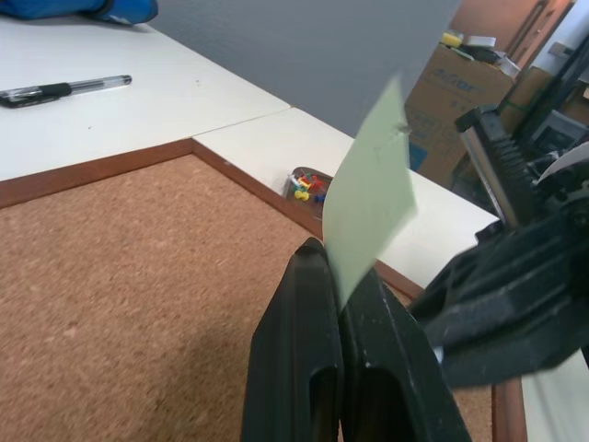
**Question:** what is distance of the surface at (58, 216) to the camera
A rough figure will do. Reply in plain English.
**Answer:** The camera is separated from the surface at (58, 216) by 7in.

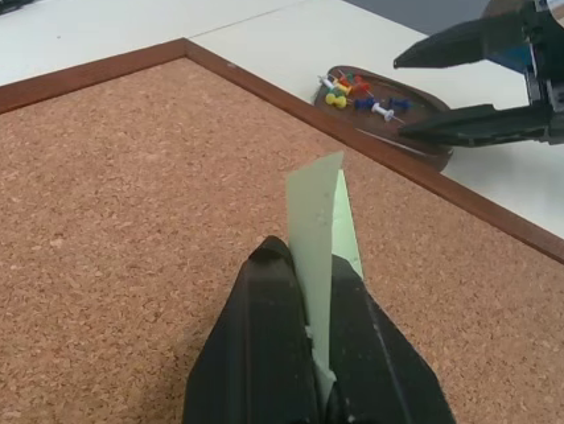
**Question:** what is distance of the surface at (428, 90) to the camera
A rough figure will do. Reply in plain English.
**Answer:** The camera is separated from the surface at (428, 90) by 15in.

